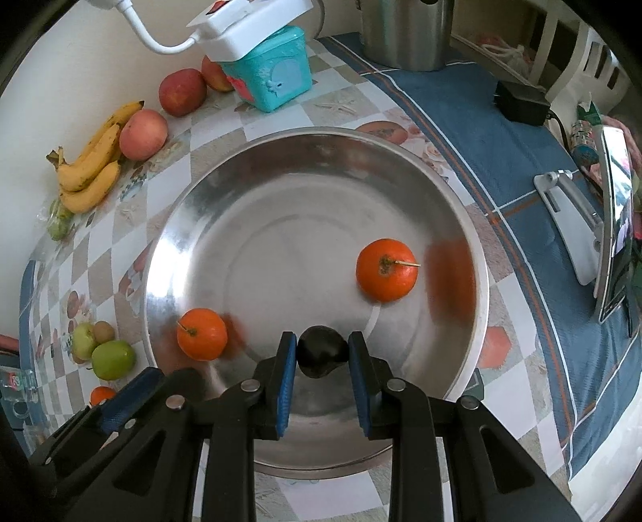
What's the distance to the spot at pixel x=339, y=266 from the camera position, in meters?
roughly 0.166 meters
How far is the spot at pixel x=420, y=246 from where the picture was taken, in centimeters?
roughly 15.3 centimeters
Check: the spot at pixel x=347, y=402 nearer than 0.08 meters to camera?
nope
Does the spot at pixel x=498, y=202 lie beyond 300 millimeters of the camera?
nope
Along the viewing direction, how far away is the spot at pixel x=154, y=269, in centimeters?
roughly 16.0 centimeters
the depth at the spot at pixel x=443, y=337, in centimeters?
roughly 13.0 centimeters
